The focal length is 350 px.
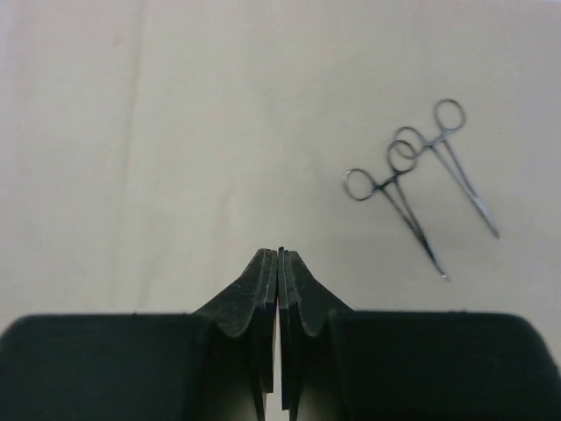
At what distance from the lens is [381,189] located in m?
0.290

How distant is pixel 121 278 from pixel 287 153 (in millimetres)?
177

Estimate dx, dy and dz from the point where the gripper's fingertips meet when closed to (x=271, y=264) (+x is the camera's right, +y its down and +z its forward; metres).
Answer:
(0.000, 0.001, -0.024)

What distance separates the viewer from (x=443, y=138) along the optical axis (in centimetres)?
28.6

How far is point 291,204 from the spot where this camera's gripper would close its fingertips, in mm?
144

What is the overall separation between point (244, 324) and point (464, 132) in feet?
0.936

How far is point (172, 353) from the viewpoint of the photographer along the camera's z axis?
0.030 m

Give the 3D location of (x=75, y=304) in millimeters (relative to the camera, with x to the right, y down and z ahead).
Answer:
(-175, 82, 295)

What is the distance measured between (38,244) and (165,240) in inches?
4.38

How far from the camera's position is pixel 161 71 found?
11.43 inches

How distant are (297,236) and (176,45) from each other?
0.627ft

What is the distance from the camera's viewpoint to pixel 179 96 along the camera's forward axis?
0.290 metres

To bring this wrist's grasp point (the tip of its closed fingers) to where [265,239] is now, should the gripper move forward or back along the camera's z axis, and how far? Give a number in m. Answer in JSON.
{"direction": "forward", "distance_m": 0.143}

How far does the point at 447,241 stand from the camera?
0.290m

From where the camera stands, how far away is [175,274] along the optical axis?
293 mm

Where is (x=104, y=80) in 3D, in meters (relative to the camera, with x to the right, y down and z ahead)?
(-0.148, -0.110, 0.291)

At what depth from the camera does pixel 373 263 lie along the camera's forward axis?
292 millimetres

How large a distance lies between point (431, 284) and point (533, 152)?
0.140 m

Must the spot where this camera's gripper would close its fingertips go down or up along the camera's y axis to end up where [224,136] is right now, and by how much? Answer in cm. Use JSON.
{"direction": "up", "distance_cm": 8.0}

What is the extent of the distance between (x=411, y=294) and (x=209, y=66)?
0.847 ft

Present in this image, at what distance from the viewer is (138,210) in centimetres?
29.2

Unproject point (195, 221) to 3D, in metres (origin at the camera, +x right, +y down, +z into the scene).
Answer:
(-0.071, 0.010, 0.292)
